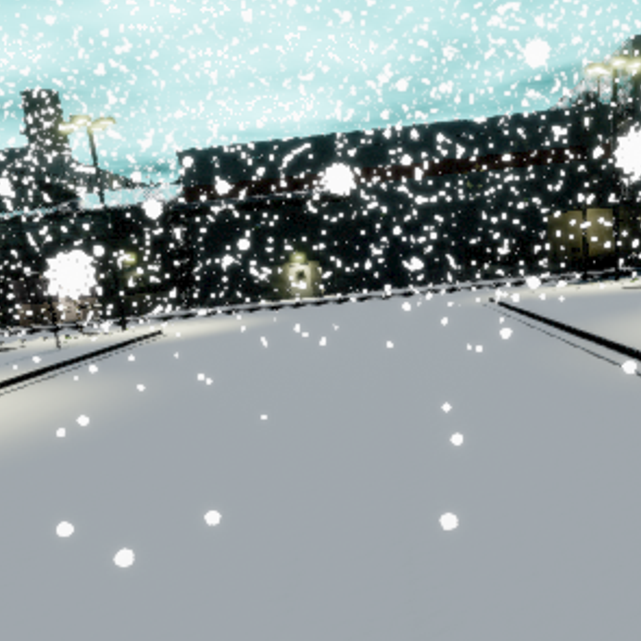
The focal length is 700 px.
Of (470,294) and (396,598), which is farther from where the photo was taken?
(470,294)

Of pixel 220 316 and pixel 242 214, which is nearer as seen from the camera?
pixel 220 316

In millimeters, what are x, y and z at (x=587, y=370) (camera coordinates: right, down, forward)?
(5203, 1015, 13107)

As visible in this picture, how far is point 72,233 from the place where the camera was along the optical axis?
52.9 meters

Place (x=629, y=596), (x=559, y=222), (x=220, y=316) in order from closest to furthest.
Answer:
(x=629, y=596) < (x=559, y=222) < (x=220, y=316)

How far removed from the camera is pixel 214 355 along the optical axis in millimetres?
22738

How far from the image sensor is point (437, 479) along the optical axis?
7.58 meters

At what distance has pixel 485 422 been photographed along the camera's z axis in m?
9.93

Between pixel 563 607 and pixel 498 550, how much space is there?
1.05 metres

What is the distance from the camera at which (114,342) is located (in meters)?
29.0

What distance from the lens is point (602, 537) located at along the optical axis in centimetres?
551

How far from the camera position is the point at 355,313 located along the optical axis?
34284 mm

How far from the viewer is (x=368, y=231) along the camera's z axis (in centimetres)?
5152

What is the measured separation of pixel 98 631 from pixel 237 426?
658cm

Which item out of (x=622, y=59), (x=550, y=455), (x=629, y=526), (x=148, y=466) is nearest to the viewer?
(x=629, y=526)

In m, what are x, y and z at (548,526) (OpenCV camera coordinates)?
(2.04, 1.85, 5.86)

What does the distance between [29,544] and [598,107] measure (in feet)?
160

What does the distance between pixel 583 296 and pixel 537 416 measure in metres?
18.8

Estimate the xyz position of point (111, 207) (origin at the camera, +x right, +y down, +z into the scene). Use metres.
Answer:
(-14.48, -7.49, 52.15)

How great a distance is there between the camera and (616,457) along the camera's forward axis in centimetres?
762

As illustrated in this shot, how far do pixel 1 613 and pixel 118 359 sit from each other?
19.6 meters

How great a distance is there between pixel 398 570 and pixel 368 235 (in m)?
46.9
